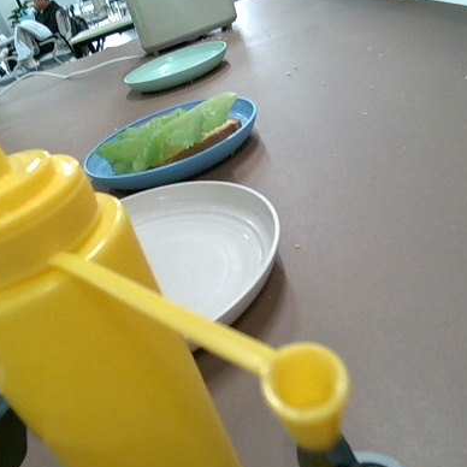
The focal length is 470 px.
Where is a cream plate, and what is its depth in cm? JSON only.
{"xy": [208, 234], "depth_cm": 33.9}
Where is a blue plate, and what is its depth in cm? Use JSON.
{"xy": [104, 173], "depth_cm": 49.2}
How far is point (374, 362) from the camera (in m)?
0.21
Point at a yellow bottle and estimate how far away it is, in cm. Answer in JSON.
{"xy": [106, 385], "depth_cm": 10.1}
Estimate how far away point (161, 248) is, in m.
0.35
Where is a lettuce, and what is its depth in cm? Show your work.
Pixel: (141, 147)
Edges: (109, 160), (229, 111)
Apparent size = sqrt((229 - 109)^2 + (160 - 111)^2) = 130 px
Physical size ≈ 13.3 cm
Depth = focal length * physical size / apparent size = 470 * 13.3 / 130 = 48.1 cm
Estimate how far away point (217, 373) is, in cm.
23.7
